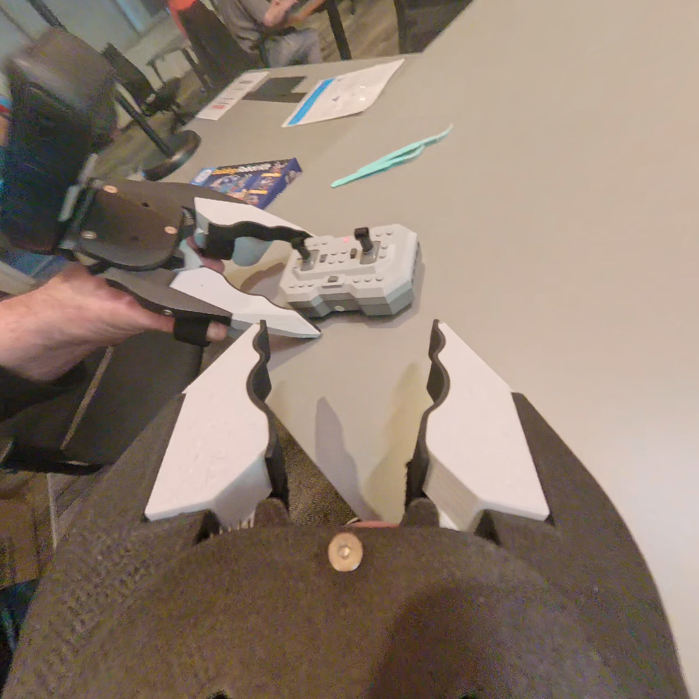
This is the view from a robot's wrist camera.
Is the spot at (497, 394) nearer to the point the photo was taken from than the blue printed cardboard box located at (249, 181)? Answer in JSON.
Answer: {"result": true}
